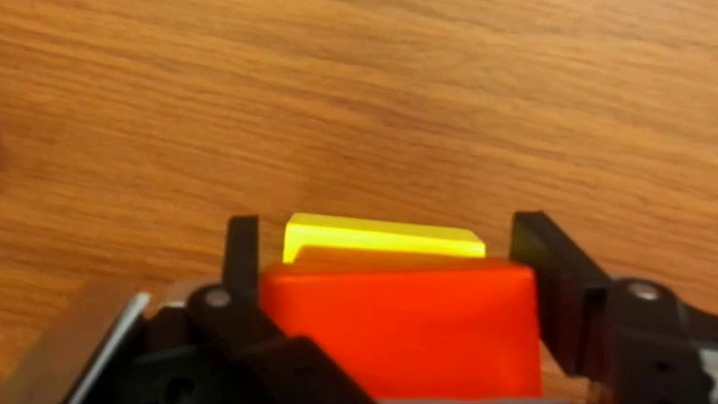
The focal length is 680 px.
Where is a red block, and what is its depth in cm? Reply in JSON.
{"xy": [427, 333], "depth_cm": 14.7}
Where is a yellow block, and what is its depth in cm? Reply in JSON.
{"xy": [375, 234], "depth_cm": 20.7}
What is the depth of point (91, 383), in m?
0.097
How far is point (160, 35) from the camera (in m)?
0.241
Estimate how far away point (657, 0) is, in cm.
21.9
